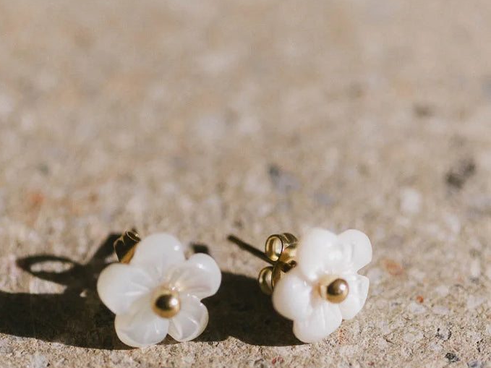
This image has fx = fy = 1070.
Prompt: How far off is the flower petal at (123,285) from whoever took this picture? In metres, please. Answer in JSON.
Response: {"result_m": 0.087}

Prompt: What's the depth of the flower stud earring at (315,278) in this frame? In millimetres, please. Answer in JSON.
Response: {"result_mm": 88}

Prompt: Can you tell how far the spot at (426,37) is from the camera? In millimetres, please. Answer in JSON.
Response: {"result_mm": 119}

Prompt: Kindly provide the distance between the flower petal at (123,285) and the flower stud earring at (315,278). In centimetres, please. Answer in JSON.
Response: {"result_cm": 1.6}

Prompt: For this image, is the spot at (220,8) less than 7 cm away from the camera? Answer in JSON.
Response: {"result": false}

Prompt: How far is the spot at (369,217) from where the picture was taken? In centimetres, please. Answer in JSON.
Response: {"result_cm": 10.2}

